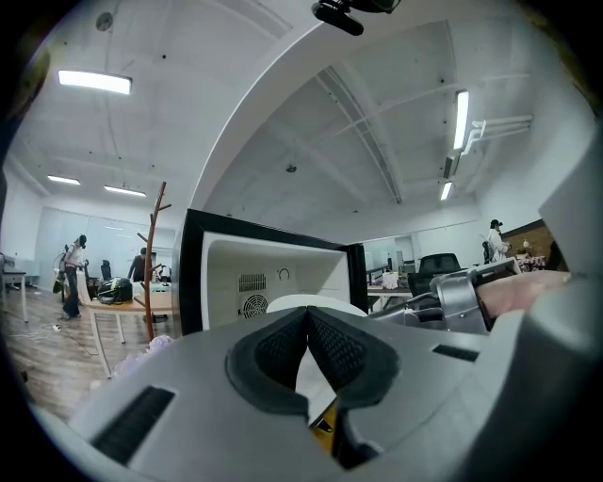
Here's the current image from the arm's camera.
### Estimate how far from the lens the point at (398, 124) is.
1.75 m

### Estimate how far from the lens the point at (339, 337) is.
0.07 m

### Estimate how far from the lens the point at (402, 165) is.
2.72 m

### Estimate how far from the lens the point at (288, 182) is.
3.32 m

